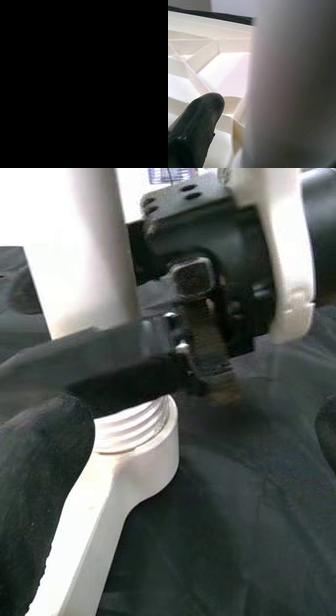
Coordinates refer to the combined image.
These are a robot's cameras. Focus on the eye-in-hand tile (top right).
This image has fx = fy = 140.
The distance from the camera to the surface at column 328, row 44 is 9.1 centimetres.
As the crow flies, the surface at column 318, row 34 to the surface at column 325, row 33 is 0.4 centimetres.
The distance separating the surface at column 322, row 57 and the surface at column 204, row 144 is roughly 8.8 centimetres.
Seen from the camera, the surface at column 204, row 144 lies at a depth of 6.8 centimetres.
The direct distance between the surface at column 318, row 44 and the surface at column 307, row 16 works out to 2.4 centimetres.
